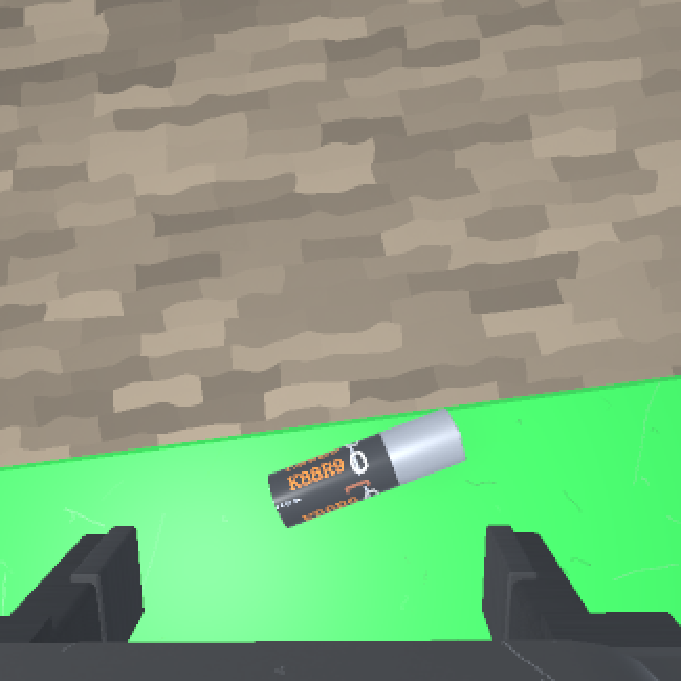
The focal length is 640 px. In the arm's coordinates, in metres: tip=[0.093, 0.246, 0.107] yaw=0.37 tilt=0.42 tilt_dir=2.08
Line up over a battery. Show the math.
Battery: pixel (365, 468)
Where the gripper would land: (344, 547)
Gap right in the image: about 0.010 m
Gap up in the image: about 0.028 m
Image right, in the arm's axes = (cos(yaw), sin(yaw)) = (cos(0.37), sin(0.37)) = (0.932, 0.362)
Image up, in the arm's axes = (-sin(yaw), cos(yaw)) = (-0.362, 0.932)
Move = gap right * image right + gap up * image up = 0.010 * (0.932, 0.362) + 0.028 * (-0.362, 0.932) = (-0.001, 0.030) m
Goal = tip + move = (0.093, 0.246) + (-0.001, 0.030) = (0.092, 0.276) m
Length of the move = sqrt((-0.001)^2 + 0.030^2) = 0.030 m
Lined up already (within 0.02 m)? 0.030 >= 0.02, so no
